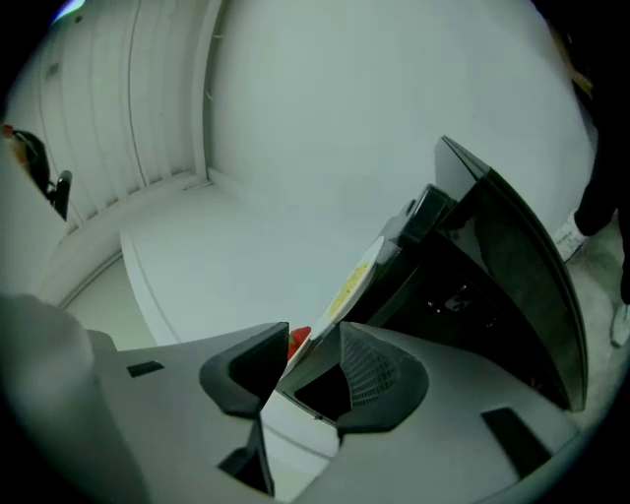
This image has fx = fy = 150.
I need to know: is the surface at (339,160) nearer the camera than the surface at (220,153) is?
=> yes
Camera-to-surface at (346,246) range? Roughly is fine. Use a full sentence.
=> From where the picture was taken, the surface at (346,246) is about 1.00 meters away.
i need the depth for the surface at (211,144)
Roughly is fine. Use a full sentence.
=> As far as I can tell, the surface at (211,144) is 1.15 meters from the camera.
